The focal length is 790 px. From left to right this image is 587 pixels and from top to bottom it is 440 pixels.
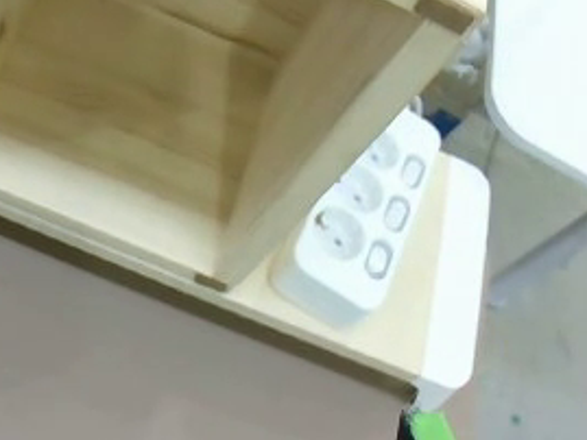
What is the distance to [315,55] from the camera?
17.99 inches

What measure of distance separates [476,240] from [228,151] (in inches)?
8.50

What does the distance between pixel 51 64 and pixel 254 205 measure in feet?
0.586

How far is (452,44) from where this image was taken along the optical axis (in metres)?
0.291

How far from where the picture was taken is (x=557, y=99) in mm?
857

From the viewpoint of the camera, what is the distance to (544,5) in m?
0.934

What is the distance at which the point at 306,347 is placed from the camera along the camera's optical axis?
0.572 meters

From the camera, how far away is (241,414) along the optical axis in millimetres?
529

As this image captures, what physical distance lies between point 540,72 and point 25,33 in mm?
587

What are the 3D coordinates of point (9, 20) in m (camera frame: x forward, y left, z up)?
(0.453, 0.171, 0.124)

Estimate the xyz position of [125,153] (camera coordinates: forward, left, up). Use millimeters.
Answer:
(502, 108, 43)

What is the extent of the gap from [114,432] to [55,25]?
0.925 feet

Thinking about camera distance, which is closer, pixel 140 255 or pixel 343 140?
pixel 343 140

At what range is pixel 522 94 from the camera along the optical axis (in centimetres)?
83.2

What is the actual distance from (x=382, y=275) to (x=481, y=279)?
0.119 m

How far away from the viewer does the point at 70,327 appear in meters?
0.508

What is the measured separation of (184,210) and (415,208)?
6.51 inches

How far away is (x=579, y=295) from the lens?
200.4 cm

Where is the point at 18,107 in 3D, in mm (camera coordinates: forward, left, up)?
(485, 176, 73)
